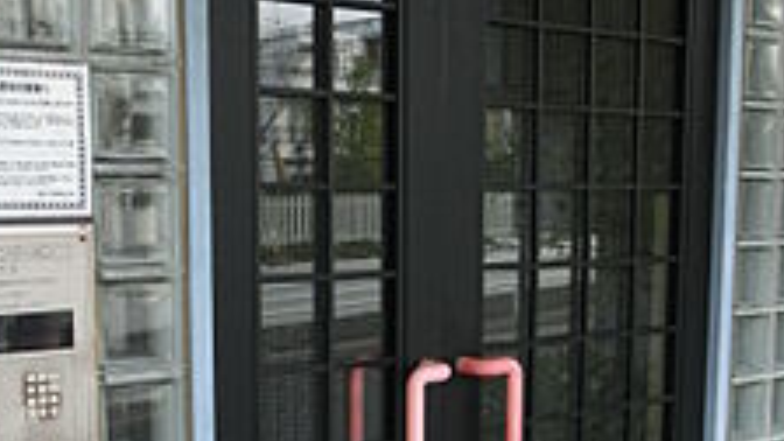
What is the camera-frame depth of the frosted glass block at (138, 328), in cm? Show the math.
Edges: (138, 283), (138, 362)
Physical size across the view ≈ 12.1 cm
Size in the image = 362 − 283 = 79 px
Focal length ≈ 1160 px
Distance from the camera = focal length × physical size / size in the image = 1160 × 12.1 / 79 = 177.7 cm
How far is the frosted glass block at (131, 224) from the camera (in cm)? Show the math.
Edges: (136, 179), (136, 268)
Physical size across the view ≈ 13.4 cm
Size in the image = 268 − 179 = 89 px
Distance from the camera = focal length × physical size / size in the image = 1160 × 13.4 / 89 = 174.7 cm
